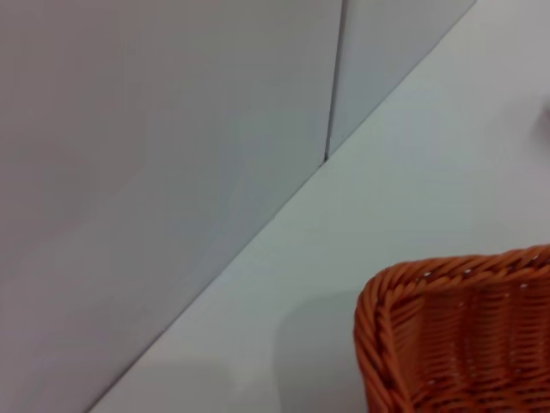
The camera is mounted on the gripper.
Input: Depth estimate for the table @ (412, 172), please.
Output: 38.2 centimeters
Input: The point at (479, 80) and the table @ (412, 172): distance?
Output: 11.8 centimeters
Input: distance from camera to the point at (358, 286)?
Output: 33.0 centimeters
Input: How far would I have to move to get from the point at (315, 108) to the point at (358, 286) in a straight line?
Output: 11.4 centimeters
Input: The point at (333, 151) or the point at (315, 108): which one is nearer the camera?
Output: the point at (315, 108)
Input: What's the length of the vector from the point at (547, 69) to the point at (333, 151)?
Output: 20.5 centimeters
Input: I'd like the distance from the camera to the point at (479, 80).
Output: 43.6 centimeters
